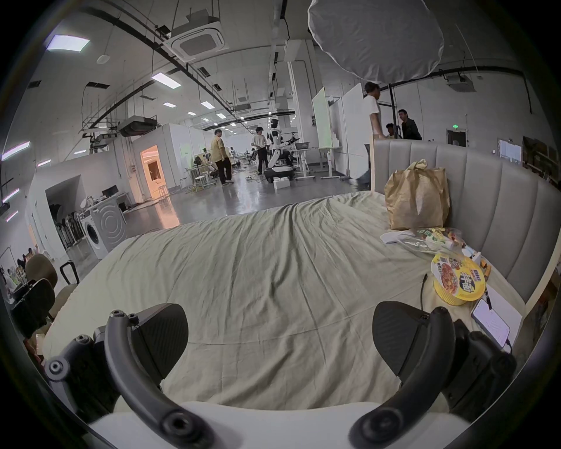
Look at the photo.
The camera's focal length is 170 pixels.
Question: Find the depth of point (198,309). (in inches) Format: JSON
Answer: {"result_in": 14.7}

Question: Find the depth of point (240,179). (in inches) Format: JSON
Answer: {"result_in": 203.1}

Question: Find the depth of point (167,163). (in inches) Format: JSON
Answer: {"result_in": 214.4}

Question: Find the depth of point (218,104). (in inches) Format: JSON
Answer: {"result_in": 223.7}

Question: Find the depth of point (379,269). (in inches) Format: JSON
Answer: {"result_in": 16.3}

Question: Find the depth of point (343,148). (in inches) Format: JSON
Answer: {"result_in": 124.9}

